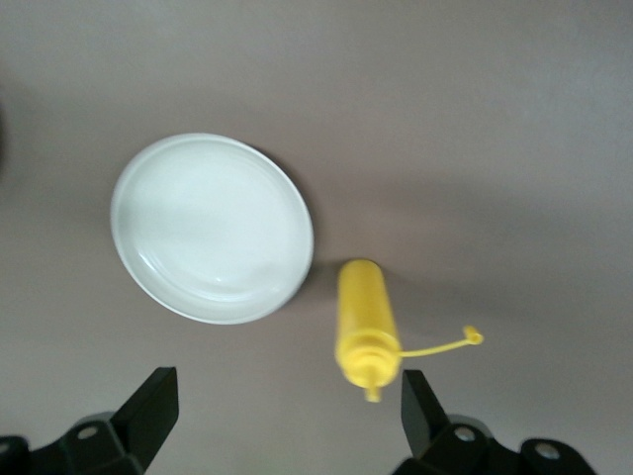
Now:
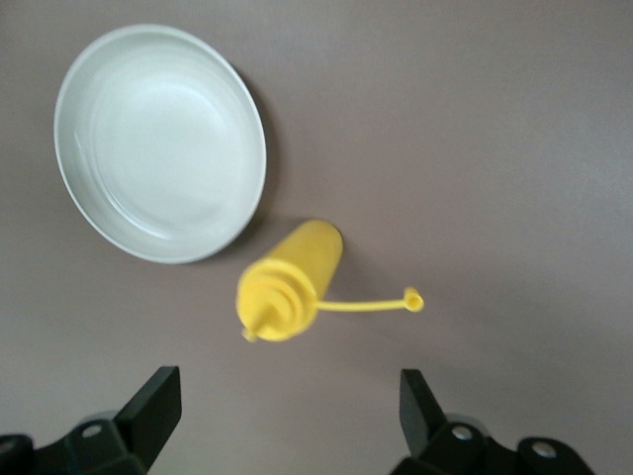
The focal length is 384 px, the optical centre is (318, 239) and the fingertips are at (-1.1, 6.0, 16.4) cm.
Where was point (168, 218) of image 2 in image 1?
[230, 283]
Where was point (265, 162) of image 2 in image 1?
[310, 228]
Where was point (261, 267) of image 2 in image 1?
[352, 337]
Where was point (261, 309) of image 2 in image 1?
[365, 370]
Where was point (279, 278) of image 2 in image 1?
[372, 343]
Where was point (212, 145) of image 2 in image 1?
[257, 219]
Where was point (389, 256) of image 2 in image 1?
[420, 275]
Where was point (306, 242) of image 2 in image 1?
[366, 295]
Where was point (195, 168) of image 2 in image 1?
[246, 240]
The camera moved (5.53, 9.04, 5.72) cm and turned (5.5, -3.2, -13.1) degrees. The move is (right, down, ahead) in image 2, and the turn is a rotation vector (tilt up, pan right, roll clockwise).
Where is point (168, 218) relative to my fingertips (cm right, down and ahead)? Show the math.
Match in image 1: (230, 283)
Lens distortion: small
With the camera's turn undone = (230, 283) rotated by (-5.5, 3.2, 13.1) degrees = (239, 301)
Disparity in y = 301 - 218 = 83 px
Pixels from centre = 301 - 239 = 62 px
Depth = (focal length * move down - pixels from centre * move ahead) / disparity = (384 * 9.04 - 62 * 5.72) / 83 = (3471.36 - 354.64) / 83 = 3116.72 / 83 = 37.6 cm
Right of the camera = (x - centre x) * depth / focal length = (168 - 318) * 37.6 / 384 = -14.7 cm
Down from the camera = (y - centre y) * depth / focal length = (218 - 239) * 37.6 / 384 = -2.1 cm
From the fingertips = (right, down, depth) - fingertips = (-14.7, -2.1, 37.6) - (-1.1, 6.0, 16.4) = (-13.6, -8.1, 21.2) cm
If I closed now, would that point be between the fingertips? no
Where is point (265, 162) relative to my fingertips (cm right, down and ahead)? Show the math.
Match in image 1: (310, 228)
Lens distortion: small
With the camera's turn undone = (310, 228) rotated by (-5.5, 3.2, 13.1) degrees = (330, 266)
Disparity in y = 266 - 162 = 104 px
Pixels from centre = 266 - 239 = 27 px
Depth = (focal length * move down - pixels from centre * move ahead) / disparity = (384 * 9.04 - 27 * 5.72) / 104 = (3471.36 - 154.44) / 104 = 3316.92 / 104 = 31.9 cm
Right of the camera = (x - centre x) * depth / focal length = (265 - 318) * 31.9 / 384 = -4.4 cm
Down from the camera = (y - centre y) * depth / focal length = (162 - 239) * 31.9 / 384 = -6.4 cm
From the fingertips = (right, down, depth) - fingertips = (-4.4, -6.4, 31.9) - (-1.1, 6.0, 16.4) = (-3.3, -12.4, 15.5) cm
If I closed now, would that point be between the fingertips? no
